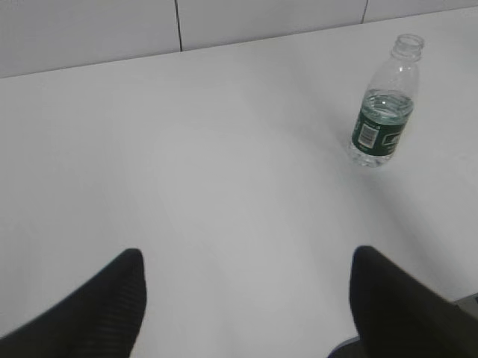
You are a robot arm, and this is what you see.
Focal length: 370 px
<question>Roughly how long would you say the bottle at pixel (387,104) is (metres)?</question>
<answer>It's about 0.170 metres long.</answer>
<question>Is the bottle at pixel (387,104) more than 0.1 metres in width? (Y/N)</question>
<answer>N.</answer>
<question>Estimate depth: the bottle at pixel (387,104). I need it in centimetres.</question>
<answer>That's 43.8 centimetres.</answer>
